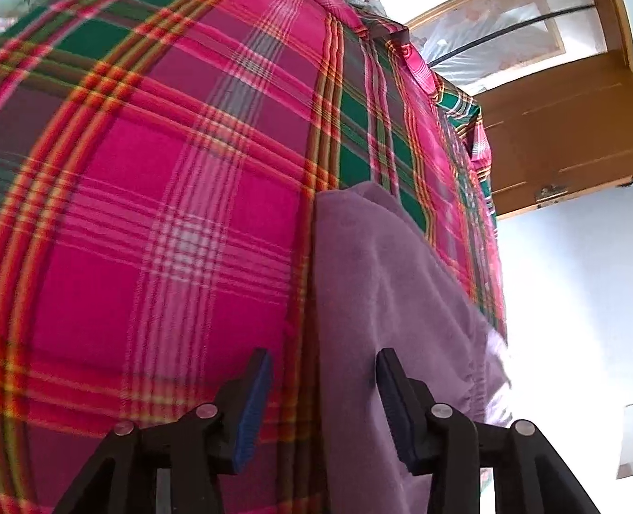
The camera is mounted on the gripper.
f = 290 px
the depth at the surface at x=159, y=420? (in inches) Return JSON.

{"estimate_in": 3.4}

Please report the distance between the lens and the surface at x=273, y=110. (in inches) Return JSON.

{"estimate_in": 6.7}

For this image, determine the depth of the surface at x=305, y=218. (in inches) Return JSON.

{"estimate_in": 6.5}

